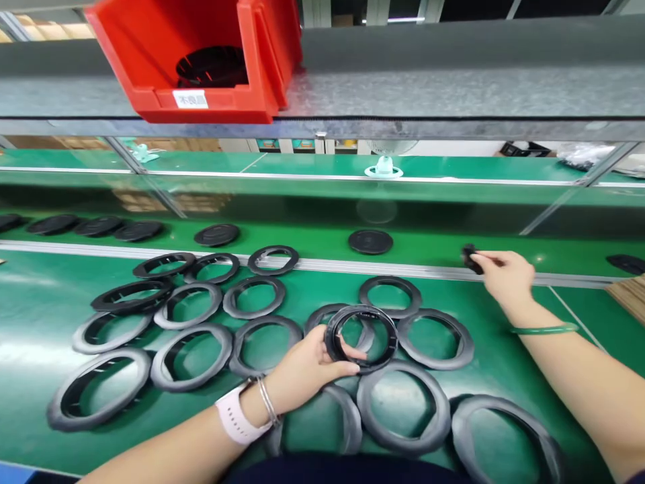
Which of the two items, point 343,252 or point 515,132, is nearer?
point 515,132

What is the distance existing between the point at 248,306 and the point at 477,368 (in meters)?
0.42

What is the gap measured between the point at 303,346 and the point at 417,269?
323 millimetres

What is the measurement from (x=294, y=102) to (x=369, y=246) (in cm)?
39.1

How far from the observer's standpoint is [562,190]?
830 millimetres

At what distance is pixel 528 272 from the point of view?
34.0cm

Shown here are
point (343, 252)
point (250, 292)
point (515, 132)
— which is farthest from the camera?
point (343, 252)

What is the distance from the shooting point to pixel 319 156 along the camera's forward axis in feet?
7.64

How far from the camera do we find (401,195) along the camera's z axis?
0.97 metres

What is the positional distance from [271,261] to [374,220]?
73.2 cm

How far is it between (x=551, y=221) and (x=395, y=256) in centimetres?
103.5

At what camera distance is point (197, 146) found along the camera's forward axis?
166.5cm

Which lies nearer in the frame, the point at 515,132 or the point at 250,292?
the point at 515,132

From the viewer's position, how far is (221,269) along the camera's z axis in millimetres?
526

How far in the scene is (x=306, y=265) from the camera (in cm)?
50.3

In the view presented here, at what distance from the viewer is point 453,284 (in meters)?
0.42

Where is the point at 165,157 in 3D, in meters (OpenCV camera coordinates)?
(-0.962, -0.690, 1.343)

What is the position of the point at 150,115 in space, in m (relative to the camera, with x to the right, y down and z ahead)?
(-0.198, -0.194, 0.254)

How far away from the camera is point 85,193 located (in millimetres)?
1695

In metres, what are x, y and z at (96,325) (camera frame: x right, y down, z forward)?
(-0.457, 0.225, 0.451)

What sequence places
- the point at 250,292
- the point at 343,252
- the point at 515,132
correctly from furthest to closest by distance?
the point at 343,252, the point at 250,292, the point at 515,132

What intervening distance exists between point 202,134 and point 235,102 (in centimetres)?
9.0

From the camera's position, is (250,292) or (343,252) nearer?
(250,292)
